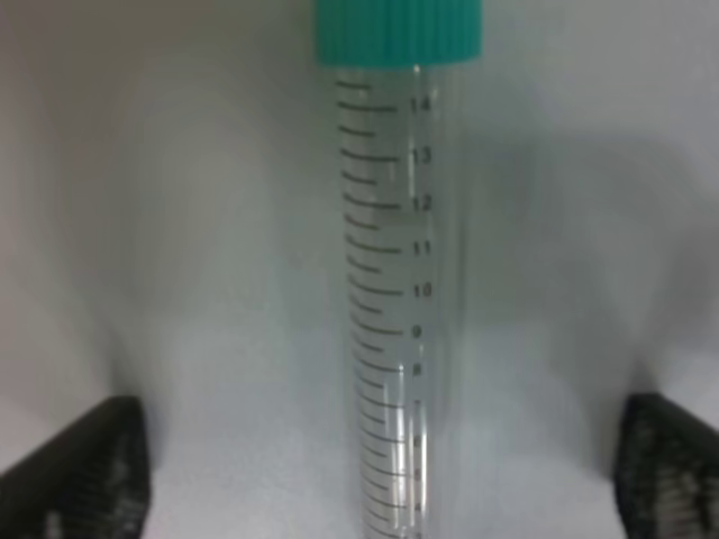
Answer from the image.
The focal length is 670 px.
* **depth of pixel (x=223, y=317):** 12.6 cm
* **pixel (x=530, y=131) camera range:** 11.3 cm
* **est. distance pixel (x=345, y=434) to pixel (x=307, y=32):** 7.5 cm
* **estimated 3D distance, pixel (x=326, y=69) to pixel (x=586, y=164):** 4.6 cm
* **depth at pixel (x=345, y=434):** 13.4 cm
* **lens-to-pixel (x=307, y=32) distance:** 10.9 cm
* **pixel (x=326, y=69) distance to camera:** 11.0 cm
